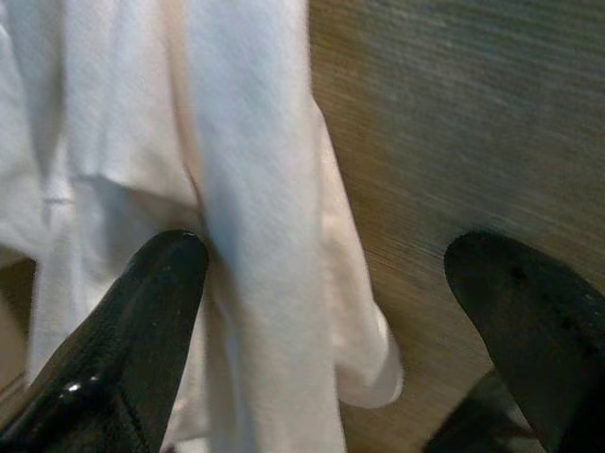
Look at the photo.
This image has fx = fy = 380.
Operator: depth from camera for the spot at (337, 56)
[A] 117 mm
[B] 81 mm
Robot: B
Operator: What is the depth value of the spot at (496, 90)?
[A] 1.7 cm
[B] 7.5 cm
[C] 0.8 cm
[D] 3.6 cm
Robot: B
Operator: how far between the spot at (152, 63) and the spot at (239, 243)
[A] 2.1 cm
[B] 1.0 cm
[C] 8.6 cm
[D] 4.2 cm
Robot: D
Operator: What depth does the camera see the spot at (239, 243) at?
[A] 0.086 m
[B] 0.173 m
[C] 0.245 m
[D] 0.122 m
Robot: A
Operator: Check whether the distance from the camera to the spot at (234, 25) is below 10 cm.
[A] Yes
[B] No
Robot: A
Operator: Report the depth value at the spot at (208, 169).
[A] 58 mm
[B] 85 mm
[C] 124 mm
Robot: B
